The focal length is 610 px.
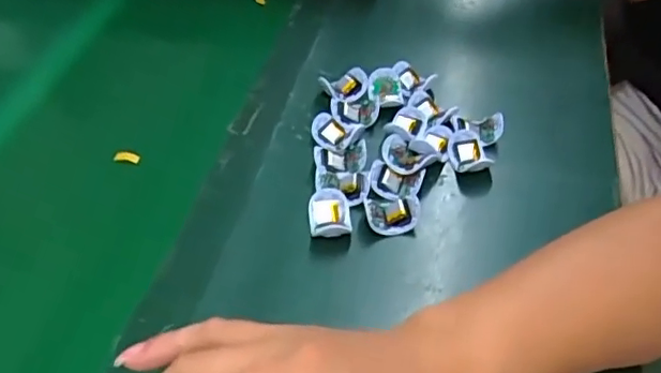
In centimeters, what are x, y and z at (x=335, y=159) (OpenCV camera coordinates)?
(0.5, -2.2, 50.6)

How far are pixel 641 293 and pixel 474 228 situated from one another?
0.484 feet

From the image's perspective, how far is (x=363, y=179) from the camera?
48.4cm

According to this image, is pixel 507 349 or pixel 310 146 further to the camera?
pixel 310 146

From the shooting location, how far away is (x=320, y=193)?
47.2 centimetres

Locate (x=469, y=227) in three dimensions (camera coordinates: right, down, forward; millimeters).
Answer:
(108, 32, 465)

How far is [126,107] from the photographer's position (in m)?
0.842

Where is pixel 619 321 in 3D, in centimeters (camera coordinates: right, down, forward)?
(16.9, 7.8, 33.9)

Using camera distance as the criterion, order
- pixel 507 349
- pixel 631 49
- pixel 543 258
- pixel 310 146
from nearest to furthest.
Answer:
pixel 507 349
pixel 543 258
pixel 310 146
pixel 631 49

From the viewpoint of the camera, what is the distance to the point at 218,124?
0.840m

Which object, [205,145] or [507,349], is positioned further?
[205,145]

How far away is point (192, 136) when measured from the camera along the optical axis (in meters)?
0.849

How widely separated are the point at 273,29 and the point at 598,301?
0.592m

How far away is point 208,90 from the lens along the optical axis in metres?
0.825

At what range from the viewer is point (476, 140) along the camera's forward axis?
511 millimetres

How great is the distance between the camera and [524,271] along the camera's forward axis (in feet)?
1.156

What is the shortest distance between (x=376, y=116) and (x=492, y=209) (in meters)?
0.131

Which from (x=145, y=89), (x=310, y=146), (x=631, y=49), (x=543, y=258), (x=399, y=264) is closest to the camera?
(x=543, y=258)

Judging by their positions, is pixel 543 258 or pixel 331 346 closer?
pixel 331 346

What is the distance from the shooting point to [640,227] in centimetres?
35.6

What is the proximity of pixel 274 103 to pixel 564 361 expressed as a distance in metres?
0.329

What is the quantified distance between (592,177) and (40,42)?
82.6 centimetres

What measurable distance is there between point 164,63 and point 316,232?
463 millimetres
